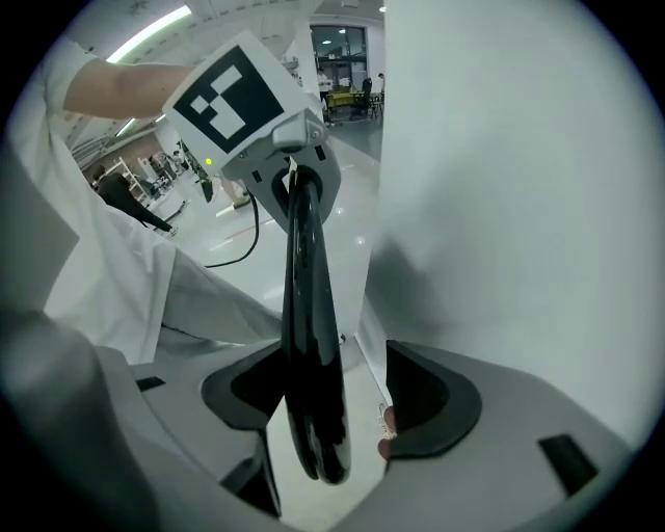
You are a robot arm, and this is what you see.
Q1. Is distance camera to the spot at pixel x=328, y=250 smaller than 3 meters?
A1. yes

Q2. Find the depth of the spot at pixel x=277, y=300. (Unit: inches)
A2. 43 inches

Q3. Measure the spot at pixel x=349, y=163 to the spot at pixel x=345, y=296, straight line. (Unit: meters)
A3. 2.06 meters

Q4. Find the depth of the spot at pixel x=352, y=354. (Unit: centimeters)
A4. 88 centimeters

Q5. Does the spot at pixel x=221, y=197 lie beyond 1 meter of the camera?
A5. yes

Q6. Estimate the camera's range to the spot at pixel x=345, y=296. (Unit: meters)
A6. 1.08 meters

